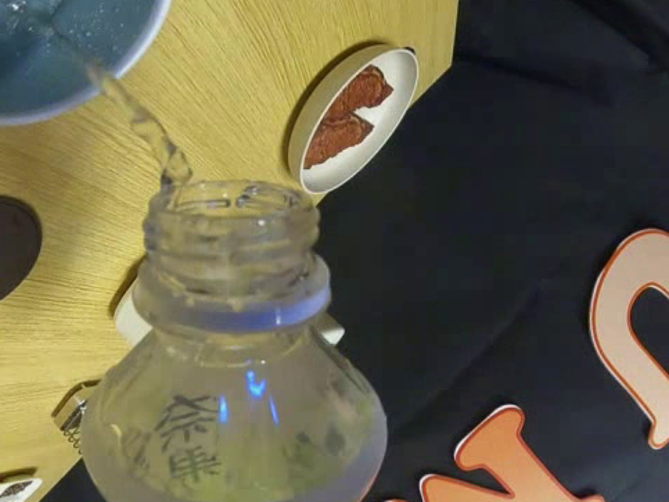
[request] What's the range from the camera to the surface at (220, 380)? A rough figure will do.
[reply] Looks like 0.07 metres.
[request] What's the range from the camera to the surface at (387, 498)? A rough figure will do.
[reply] Looks like 0.53 metres.
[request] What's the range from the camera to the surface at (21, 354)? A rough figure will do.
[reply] Looks like 0.34 metres.
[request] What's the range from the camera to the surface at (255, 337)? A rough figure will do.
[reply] Looks like 0.07 metres.
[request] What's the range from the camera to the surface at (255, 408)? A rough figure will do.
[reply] Looks like 0.07 metres.
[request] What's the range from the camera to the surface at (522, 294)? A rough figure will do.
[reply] Looks like 0.60 metres.
